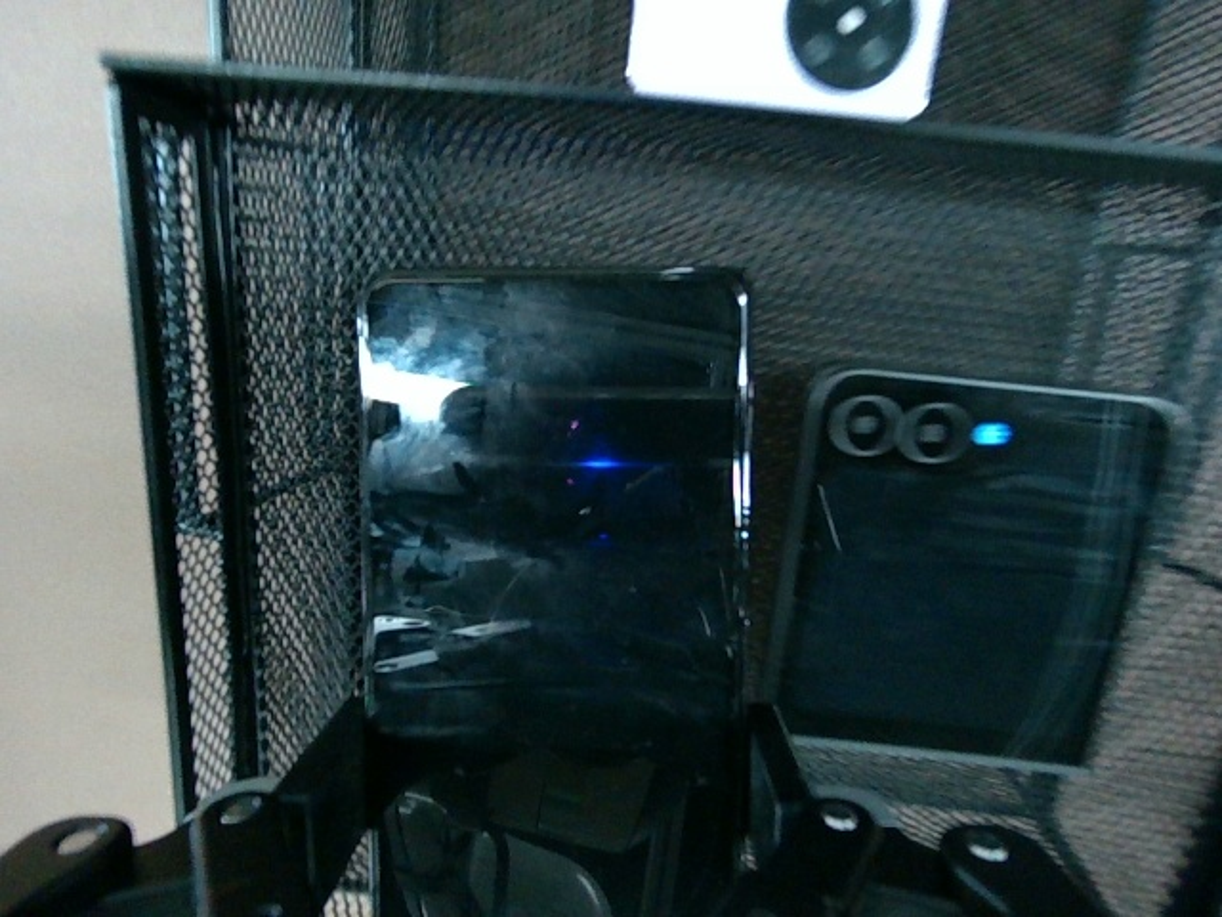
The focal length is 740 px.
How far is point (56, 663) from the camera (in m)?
0.330
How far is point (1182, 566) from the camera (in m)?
0.193
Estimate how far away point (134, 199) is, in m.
0.128
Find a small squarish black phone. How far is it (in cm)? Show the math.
Pixel: (965, 564)
Edges: (938, 748), (993, 384)
Span in pixels = √((993 - 938)² + (748 - 384)²) = 368 px
Real span ≈ 7.9 cm
Distance = focal length · real span / span in pixels = 740 · 7.9 / 368 = 15.9 cm
